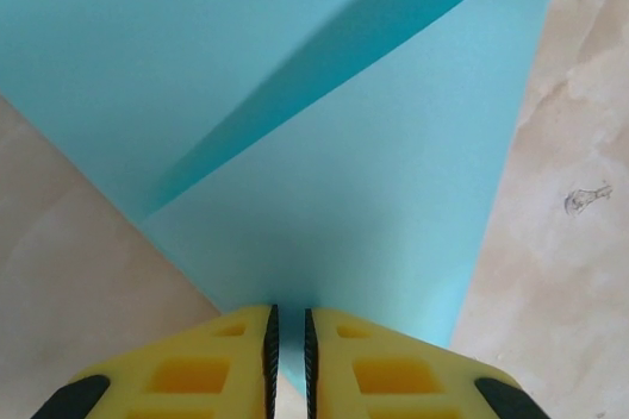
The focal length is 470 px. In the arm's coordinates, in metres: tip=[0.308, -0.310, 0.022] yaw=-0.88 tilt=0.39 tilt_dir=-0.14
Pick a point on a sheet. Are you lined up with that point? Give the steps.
Sheet: pixel (273, 47)
Where the gripper would land: (285, 315)
Error right in the picture ≈ -0.002 m
Error up in the picture ≈ 0.055 m
Picture right, in the arm's axes = (cos(yaw), sin(yaw)) = (cos(-0.88), sin(-0.88)) = (0.637, -0.771)
Picture up, in the arm's axes = (-sin(yaw), cos(yaw)) = (0.771, 0.637)
Move = error right × picture right + error up × picture up = -0.002 × (0.637, -0.771) + 0.055 × (0.771, 0.637) = (0.041, 0.037) m
New position = tip + move = (0.308, -0.310) + (0.041, 0.037) = (0.349, -0.273) m
Length of the move = √(0.041² + 0.037²) = 0.055 m
Lined up (within 0.02 m)? 0.055 ≥ 0.02, so no
